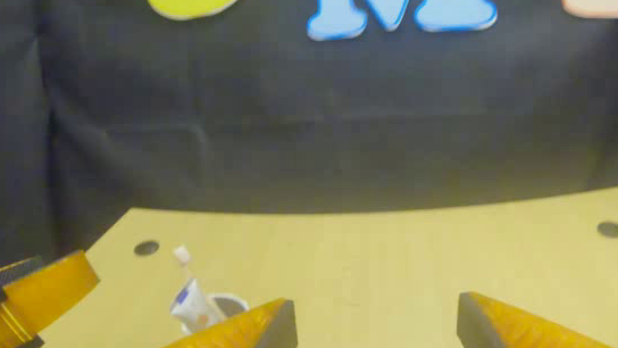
How far do you reckon the surface at (314, 9) is from the surface at (268, 57), in centimetres? No need to be exact. Number only.
14

At what distance from the camera does the surface at (268, 57) appear, in centimetres? No need to be exact. Number only.
69

Along the viewing direction, how far away is the surface at (509, 173), in centimetres? No need to be exact. Number only.
65

